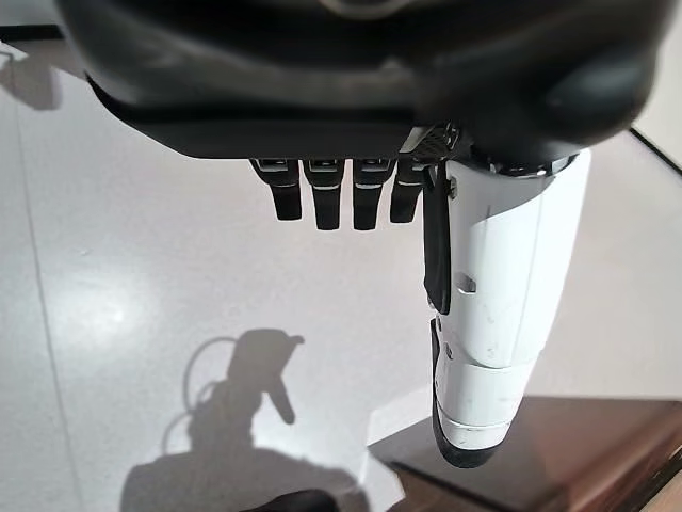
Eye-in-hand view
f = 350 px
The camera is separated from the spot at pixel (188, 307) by 60 cm.
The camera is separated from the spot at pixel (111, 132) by 72 cm.
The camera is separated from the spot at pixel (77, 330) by 55 cm.
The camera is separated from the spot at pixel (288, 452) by 54 cm.
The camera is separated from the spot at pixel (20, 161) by 65 cm.
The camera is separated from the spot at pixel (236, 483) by 51 cm.
